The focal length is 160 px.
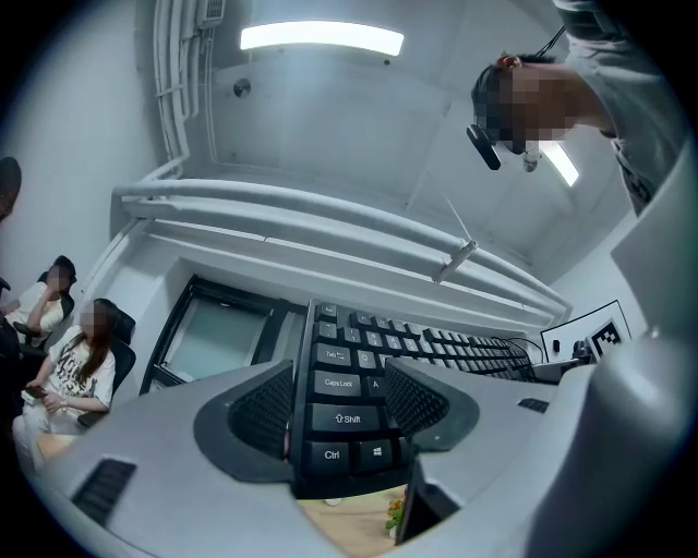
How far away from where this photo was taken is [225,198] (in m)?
0.749

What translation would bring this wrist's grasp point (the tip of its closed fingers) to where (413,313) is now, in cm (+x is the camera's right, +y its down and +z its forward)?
(47.5, 19.4, 101.6)

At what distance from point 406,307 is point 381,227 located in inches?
24.80

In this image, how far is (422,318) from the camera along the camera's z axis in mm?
1155

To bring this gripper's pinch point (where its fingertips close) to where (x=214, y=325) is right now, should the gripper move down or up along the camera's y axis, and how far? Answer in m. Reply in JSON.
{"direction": "down", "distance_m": 0.323}

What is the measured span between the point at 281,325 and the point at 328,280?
51.7cm

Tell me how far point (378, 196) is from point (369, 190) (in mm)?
140

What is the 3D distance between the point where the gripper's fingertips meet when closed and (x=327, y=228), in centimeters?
88.3

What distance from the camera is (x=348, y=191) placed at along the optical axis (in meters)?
1.786

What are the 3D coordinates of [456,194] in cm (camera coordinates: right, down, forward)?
(128.9, -100.1, 160.3)

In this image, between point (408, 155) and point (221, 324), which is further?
point (408, 155)

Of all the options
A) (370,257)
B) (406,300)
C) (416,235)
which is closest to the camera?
(416,235)

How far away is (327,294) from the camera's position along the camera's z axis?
1.079m

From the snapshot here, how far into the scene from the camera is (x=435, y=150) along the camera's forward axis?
128.9 cm

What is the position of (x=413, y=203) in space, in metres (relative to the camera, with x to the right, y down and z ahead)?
(0.813, -0.925, 1.813)

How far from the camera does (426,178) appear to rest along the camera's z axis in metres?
1.538

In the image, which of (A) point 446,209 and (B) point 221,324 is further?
(A) point 446,209

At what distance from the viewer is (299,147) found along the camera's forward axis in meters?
1.456

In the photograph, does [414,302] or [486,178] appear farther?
[486,178]

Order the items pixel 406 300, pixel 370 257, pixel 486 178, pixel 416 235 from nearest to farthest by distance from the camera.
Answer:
pixel 416 235, pixel 370 257, pixel 406 300, pixel 486 178

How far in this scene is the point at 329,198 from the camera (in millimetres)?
772

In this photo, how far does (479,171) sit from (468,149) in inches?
11.40

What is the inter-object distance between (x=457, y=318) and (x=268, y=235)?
1.524 meters

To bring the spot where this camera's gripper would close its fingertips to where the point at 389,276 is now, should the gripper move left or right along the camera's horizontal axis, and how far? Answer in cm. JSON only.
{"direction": "right", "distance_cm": 30.1}

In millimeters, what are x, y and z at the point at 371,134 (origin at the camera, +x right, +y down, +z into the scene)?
(240, -1422, 1297)

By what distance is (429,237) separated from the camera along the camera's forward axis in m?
0.830

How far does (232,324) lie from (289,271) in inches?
26.08
